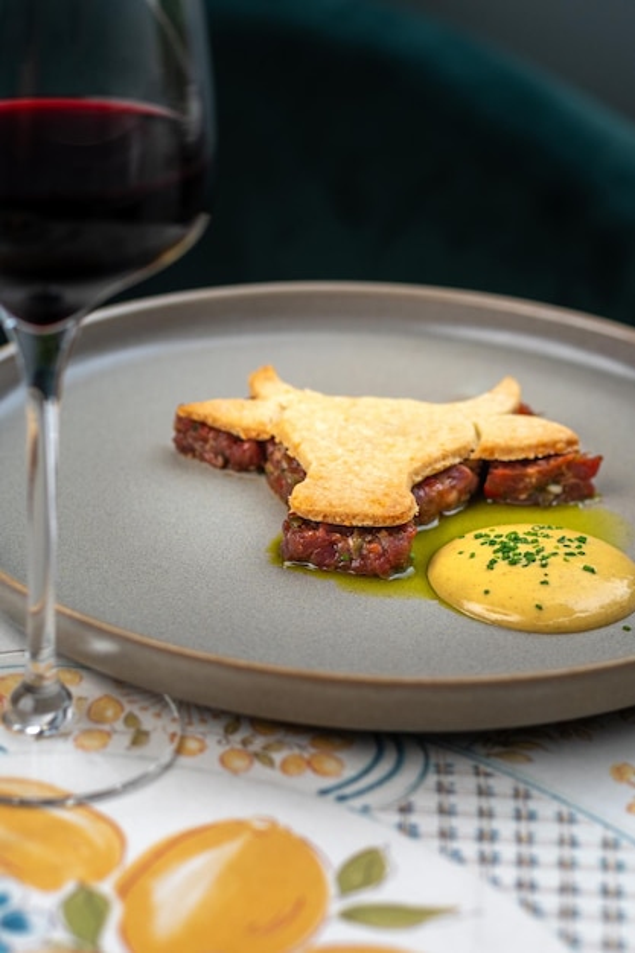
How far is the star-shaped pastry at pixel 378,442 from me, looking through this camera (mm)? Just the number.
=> 579
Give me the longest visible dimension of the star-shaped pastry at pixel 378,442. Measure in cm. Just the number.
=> 11.0
